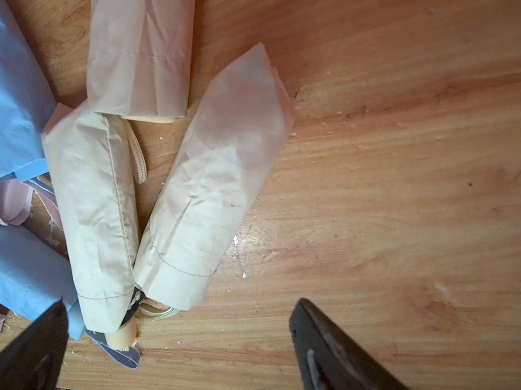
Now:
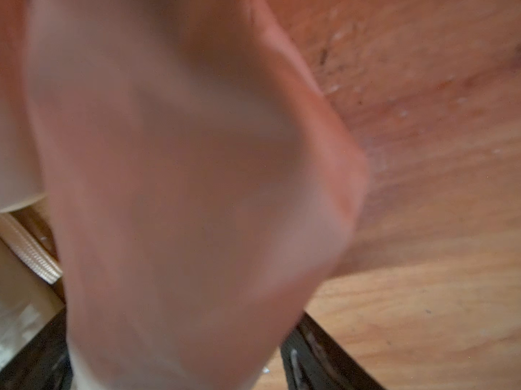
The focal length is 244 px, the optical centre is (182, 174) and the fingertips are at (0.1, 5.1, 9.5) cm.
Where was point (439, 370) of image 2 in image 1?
[342, 281]
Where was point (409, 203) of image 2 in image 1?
[326, 167]
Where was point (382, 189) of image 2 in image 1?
[314, 158]
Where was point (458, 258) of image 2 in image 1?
[348, 201]
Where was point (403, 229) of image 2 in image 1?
[324, 181]
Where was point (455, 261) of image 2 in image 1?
[347, 202]
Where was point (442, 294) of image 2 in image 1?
[342, 223]
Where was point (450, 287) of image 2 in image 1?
[346, 220]
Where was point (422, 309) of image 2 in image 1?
[333, 234]
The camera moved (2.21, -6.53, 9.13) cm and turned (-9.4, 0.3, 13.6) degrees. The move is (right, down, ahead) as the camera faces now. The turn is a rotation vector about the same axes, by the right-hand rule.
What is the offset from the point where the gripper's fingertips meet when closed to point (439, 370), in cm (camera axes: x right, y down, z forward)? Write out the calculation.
Match in image 1: (342, 281)
Lens distortion: small
Corrected for the turn = (342, 281) rotated by (9.4, -0.3, -13.6) degrees = (348, 199)
Parallax in y = 199 - 370 = -171 px
Pixels from centre = 199 - 174 = 25 px
Depth = (focal length * move down - pixels from centre * move ahead) / parallax = (244 * (-6.53) - 25 * 9.13) / (-171) = (-1593.32 - 228.25) / (-171) = -1821.57 / (-171) = 10.7 cm
Right of the camera ≈ 11.3 cm
Down from the camera ≈ 8.1 cm
From the fingertips = (right, down, depth) - fingertips = (11.3, 8.1, 10.7) - (0.1, 5.1, 9.5) = (11.2, 3.0, 1.2) cm
Is that point where the fingertips would close? no
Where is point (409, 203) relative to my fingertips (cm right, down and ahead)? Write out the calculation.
Match in image 1: (326, 167)
Lens distortion: small
Corrected for the turn = (326, 167) rotated by (9.4, -0.3, -13.6) degrees = (318, 92)
Parallax in y = 92 - 203 = -111 px
Pixels from centre = 92 - 174 = -82 px
Depth = (focal length * move down - pixels from centre * move ahead) / parallax = (244 * (-6.53) - (-82) * 9.13) / (-111) = (-1593.32 - (-748.66)) / (-111) = -844.66 / (-111) = 7.6 cm
Right of the camera = (x - centre x) * depth / focal length = (409 - 182) * 7.6 / 244 = 7.1 cm
Down from the camera = (y - centre y) * depth / focal length = (203 - 174) * 7.6 / 244 = 0.9 cm
From the fingertips = (right, down, depth) - fingertips = (7.1, 0.9, 7.6) - (0.1, 5.1, 9.5) = (7.0, -4.2, -1.9) cm
Is that point where the fingertips would close? no
